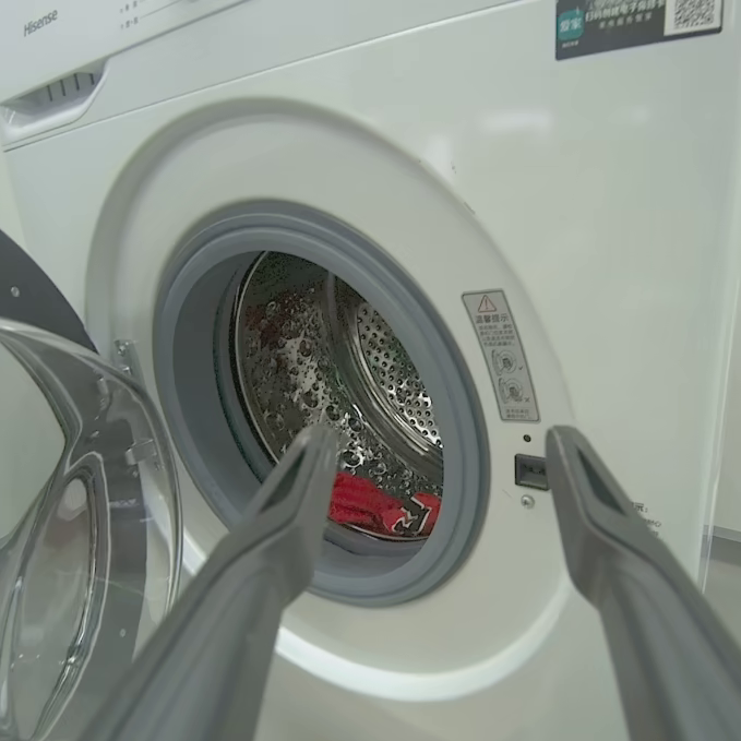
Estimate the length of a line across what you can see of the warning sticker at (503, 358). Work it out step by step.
Physical size ≈ 7.6 cm
Opposite edges: (482, 291), (524, 421)
Apparent size = √((524 - 482)² + (421 - 291)²) = 137 px
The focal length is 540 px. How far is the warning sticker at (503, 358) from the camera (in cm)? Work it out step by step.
Distance from the camera = focal length · physical size / apparent size = 540 · 7.6 / 137 = 30.0 cm
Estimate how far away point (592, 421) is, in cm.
26.4
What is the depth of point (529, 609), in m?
0.341
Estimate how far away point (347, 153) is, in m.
0.295
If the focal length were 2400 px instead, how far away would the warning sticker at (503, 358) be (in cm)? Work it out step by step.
Distance from the camera = focal length · physical size / apparent size = 2400 · 7.6 / 137 = 133.1 cm
